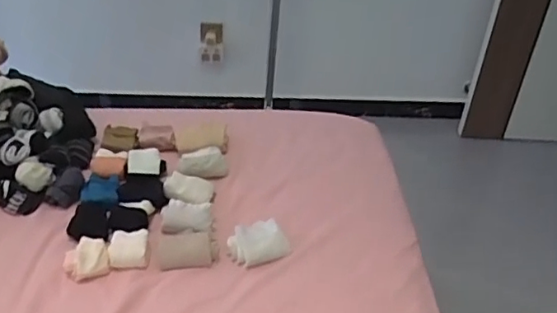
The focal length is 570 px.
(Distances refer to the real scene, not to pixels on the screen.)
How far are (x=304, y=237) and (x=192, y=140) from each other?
34.5 cm

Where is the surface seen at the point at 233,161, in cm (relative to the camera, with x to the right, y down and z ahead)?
(-9.5, 1.1, 119.6)

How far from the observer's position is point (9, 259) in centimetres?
98.8

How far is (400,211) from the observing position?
1.129 m

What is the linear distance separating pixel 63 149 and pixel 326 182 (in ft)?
1.832

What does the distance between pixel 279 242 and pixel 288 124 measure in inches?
15.72

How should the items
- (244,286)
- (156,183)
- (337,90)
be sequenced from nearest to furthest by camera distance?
(244,286) < (156,183) < (337,90)

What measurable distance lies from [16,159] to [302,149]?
1.949 ft

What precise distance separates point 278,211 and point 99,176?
0.380m

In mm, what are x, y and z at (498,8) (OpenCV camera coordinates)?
(764, -517, 2073)

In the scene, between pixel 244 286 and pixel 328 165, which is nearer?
pixel 244 286

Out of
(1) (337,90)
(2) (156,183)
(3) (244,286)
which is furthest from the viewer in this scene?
(1) (337,90)

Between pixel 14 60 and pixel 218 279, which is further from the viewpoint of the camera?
pixel 14 60

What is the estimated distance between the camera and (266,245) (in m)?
1.012

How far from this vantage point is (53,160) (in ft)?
3.638

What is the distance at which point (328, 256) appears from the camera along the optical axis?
40.49 inches

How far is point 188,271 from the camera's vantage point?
3.237 feet

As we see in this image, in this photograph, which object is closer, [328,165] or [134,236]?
[134,236]

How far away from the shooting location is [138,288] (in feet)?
3.229

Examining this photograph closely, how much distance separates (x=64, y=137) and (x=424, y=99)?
5.585ft

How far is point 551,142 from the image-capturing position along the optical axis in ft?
7.648

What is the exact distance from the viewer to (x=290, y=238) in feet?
3.405

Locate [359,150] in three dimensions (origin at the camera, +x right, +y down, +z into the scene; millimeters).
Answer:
(175, -13, 1262)
